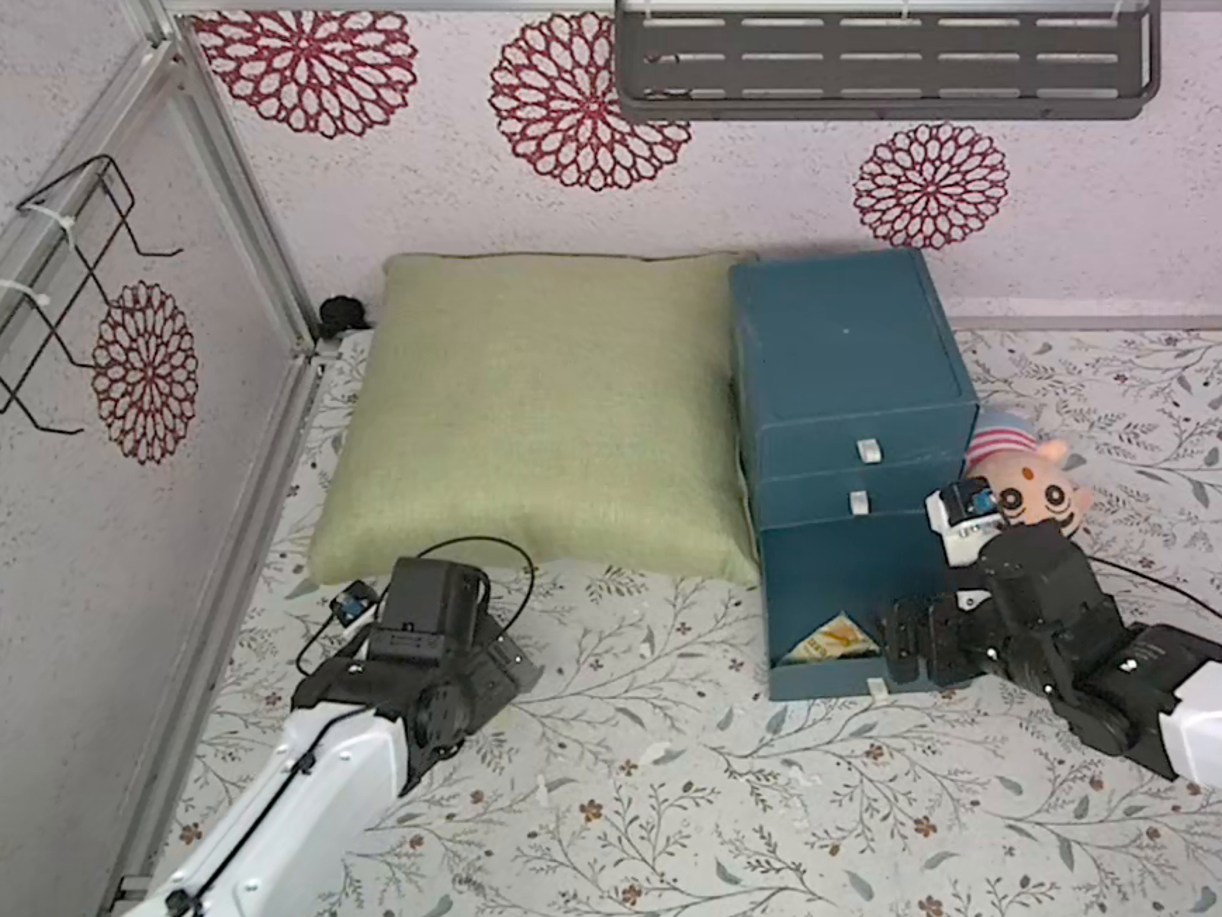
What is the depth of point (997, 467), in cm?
101.4
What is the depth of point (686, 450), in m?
0.988
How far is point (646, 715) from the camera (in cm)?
93.6
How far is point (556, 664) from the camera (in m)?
0.965
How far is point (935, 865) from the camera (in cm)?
85.2
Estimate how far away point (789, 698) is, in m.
0.946
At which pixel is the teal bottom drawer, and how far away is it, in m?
(858, 568), 0.953 m
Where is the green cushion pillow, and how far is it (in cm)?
(602, 426), 98.8 cm
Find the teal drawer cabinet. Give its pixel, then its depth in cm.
(855, 381), 89.4 cm
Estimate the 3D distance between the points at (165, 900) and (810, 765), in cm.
55.3
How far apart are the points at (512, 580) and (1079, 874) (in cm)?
56.9
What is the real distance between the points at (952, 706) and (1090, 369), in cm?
46.8
